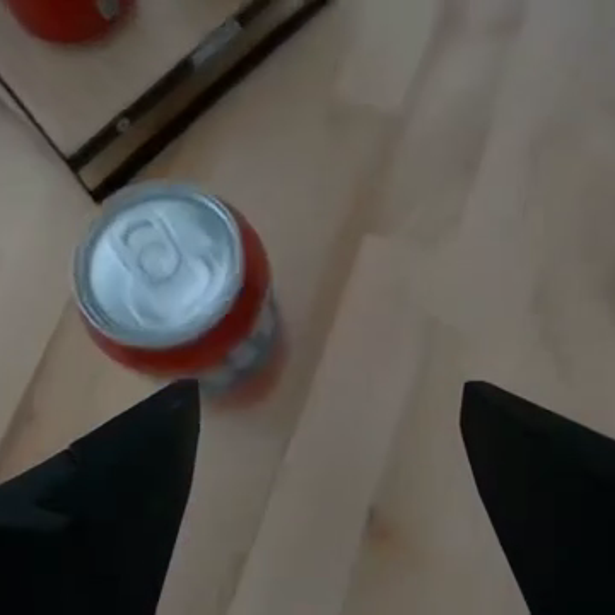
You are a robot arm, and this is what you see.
20 cm forward along the gripper axis — would that still leave it short of the red canned beverage at (171,262)?
=> no
Distance from the jaw tips to the red can at (84,28) along the approach axis? A rough figure will do.
=> about 21 cm
What horizontal-and-vertical displacement aligns the gripper with the red can at (84,28)? A rough figure will do.
=> 11 cm to the left, 10 cm up
Relative to where the hand is now, is the red canned beverage at (171,262) left or right?
=> left
